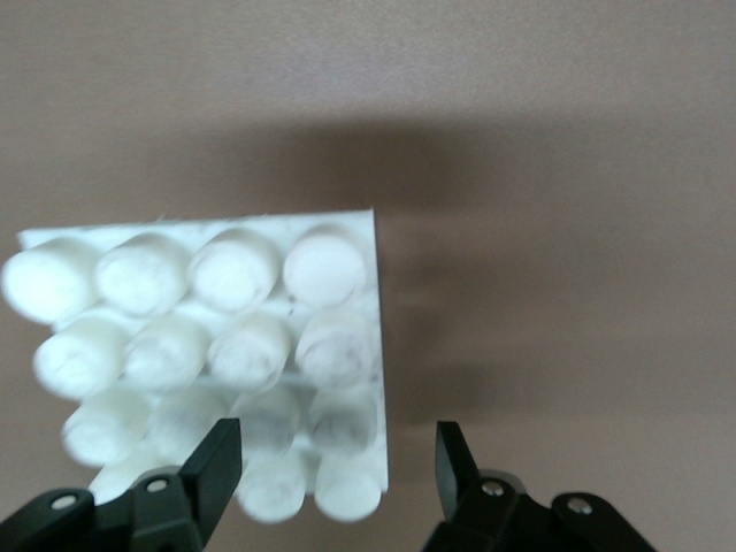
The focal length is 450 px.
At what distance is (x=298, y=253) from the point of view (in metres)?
0.140

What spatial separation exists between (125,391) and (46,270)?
50mm

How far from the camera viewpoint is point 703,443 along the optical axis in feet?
0.592

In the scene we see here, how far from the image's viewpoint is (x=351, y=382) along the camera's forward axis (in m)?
0.149

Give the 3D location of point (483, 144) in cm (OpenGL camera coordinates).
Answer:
(3.6, 4.3, -14.3)

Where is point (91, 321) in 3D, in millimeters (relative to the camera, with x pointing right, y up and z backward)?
(-99, -15, -156)

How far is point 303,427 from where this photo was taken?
0.169 m

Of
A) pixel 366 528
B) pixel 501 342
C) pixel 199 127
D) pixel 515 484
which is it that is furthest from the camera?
pixel 366 528

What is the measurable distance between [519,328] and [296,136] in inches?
4.11

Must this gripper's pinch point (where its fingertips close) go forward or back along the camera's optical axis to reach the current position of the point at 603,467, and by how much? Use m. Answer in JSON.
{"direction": "forward", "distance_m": 0.022}

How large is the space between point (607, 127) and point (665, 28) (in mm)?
30

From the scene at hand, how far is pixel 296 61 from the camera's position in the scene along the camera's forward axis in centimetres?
13.6

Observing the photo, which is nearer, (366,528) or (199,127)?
(199,127)

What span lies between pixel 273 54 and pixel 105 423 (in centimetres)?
13.7

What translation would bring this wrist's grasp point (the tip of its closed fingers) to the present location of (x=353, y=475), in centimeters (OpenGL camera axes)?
(0.4, -1.3, 0.1)

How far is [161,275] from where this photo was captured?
0.147m

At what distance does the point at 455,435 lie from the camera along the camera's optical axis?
0.461ft

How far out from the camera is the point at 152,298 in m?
0.149

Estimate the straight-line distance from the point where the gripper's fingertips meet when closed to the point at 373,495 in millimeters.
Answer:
24

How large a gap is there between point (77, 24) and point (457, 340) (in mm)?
162

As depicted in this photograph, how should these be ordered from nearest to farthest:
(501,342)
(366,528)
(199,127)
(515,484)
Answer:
(515,484) < (199,127) < (501,342) < (366,528)

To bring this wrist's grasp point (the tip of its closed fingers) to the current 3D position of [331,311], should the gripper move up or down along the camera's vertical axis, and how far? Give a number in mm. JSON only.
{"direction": "up", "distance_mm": 49}

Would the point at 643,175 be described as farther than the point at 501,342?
No

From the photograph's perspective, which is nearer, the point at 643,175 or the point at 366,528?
the point at 643,175

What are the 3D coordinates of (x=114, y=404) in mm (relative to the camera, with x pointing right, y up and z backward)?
(-92, -45, -158)

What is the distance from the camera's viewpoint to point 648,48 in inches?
5.18

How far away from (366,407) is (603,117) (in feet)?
0.402
